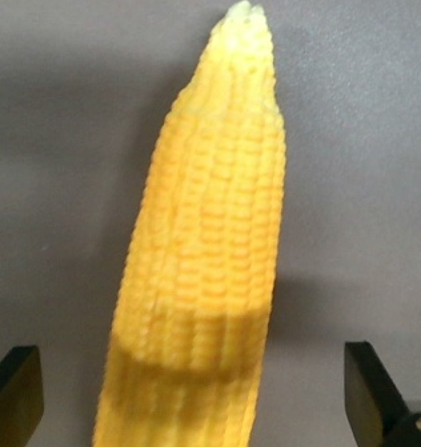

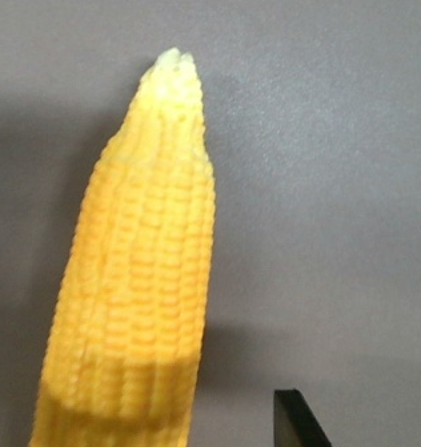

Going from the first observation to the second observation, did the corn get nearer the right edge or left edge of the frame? Left edge
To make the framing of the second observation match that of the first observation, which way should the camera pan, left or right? Left
